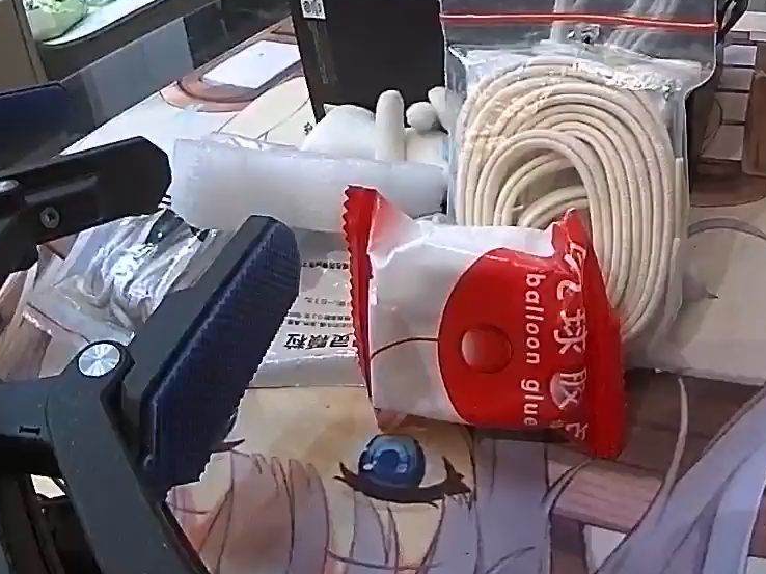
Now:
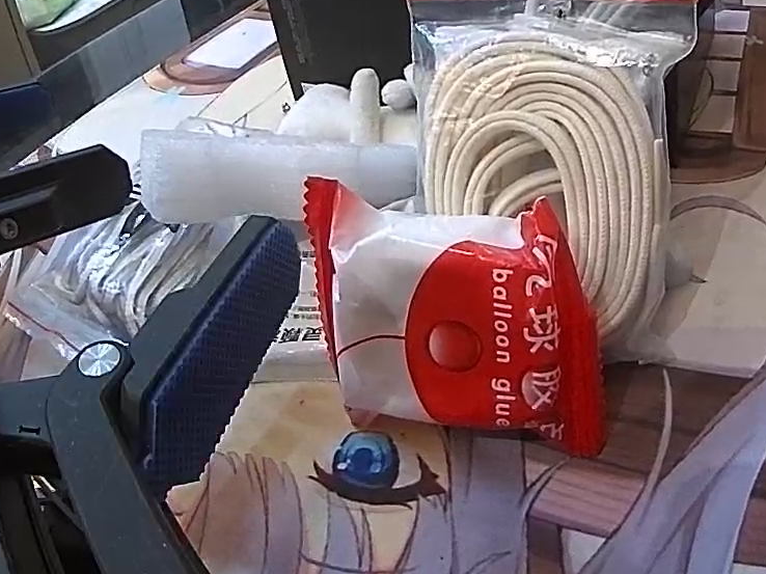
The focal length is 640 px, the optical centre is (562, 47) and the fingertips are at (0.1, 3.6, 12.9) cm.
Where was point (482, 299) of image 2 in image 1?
[515, 303]
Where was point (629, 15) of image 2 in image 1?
[651, 42]
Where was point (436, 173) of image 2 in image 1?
[467, 188]
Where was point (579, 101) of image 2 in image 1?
[606, 122]
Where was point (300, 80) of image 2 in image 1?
[322, 101]
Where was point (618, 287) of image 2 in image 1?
[638, 297]
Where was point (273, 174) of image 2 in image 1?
[304, 185]
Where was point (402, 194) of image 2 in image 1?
[429, 209]
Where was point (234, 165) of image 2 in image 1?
[266, 175]
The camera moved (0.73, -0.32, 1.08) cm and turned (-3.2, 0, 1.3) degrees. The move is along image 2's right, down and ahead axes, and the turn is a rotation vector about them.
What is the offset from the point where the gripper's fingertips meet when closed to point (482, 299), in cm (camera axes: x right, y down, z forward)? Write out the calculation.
Same point in image 1: (515, 303)
Lens distortion: noticeable, but triangulation still works here
With the camera's turn undone = (515, 303) rotated by (3.2, 0, -1.3) degrees = (521, 263)
Disparity in x = 521 - 482 = 39 px
Pixels from centre = 521 - 562 = -41 px
Depth = (focal length * move right - pixels from centre * move ahead) / disparity = (640 * 0.73 - (-41) * 1.08) / 39 = (467.2 - (-44.28)) / 39 = 511.48 / 39 = 13.1 cm
Right of the camera: about -1.7 cm
Down from the camera: about 5.5 cm
From the fingertips = (right, down, depth) - fingertips = (-1.7, 5.5, 13.1) - (0.1, 3.6, 12.9) = (-1.8, 1.9, 0.2) cm
Between the fingers? no
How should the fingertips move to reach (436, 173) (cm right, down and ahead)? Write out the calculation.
Same point in image 1: (467, 188)
Lens distortion: small
With the camera's turn undone = (467, 188) rotated by (3.2, 0, -1.3) degrees = (471, 153)
Disparity in x = 471 - 436 = 35 px
Pixels from centre = 471 - 562 = -91 px
Depth = (focal length * move right - pixels from centre * move ahead) / disparity = (640 * 0.73 - (-91) * 1.08) / 35 = (467.2 - (-98.28)) / 35 = 565.48 / 35 = 16.2 cm
Right of the camera: about -3.3 cm
Down from the camera: about 3.3 cm
From the fingertips = (right, down, depth) - fingertips = (-3.3, 3.3, 16.2) - (0.1, 3.6, 12.9) = (-3.4, -0.3, 3.3) cm
Between the fingers? no
